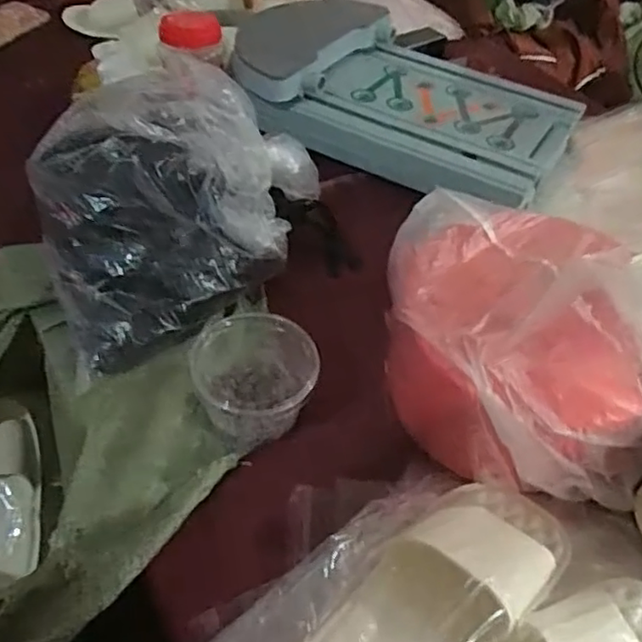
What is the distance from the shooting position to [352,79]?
94.2 cm

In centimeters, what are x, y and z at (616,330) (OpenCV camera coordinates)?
(22.9, 0.8, 49.4)

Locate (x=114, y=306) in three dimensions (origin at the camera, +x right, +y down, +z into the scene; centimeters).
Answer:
(-20.4, -1.4, 62.9)

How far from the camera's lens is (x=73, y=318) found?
64.2cm

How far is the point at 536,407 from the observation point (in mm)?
498

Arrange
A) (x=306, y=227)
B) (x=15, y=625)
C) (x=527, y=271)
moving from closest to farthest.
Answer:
(x=15, y=625)
(x=527, y=271)
(x=306, y=227)

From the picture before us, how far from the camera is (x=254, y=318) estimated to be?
1.983 ft

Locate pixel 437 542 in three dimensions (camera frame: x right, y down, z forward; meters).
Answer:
(0.087, 0.165, 0.477)

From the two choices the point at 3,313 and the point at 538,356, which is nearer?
the point at 538,356

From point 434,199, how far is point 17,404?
1.762 ft

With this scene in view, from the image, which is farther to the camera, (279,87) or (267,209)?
(279,87)

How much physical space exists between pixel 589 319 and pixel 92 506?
17.44 inches

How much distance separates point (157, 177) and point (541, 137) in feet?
1.738

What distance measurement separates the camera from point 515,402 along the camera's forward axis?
0.490 m

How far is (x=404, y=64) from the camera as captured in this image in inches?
39.19

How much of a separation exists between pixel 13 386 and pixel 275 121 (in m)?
0.482

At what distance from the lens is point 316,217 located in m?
0.789

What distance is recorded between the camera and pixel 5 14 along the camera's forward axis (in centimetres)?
104.4

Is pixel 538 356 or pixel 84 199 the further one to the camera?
pixel 84 199

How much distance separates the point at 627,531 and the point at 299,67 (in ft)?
2.299

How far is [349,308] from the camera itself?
2.453ft

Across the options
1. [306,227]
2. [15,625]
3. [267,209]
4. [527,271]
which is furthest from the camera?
[306,227]

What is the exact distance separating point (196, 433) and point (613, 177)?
666 mm
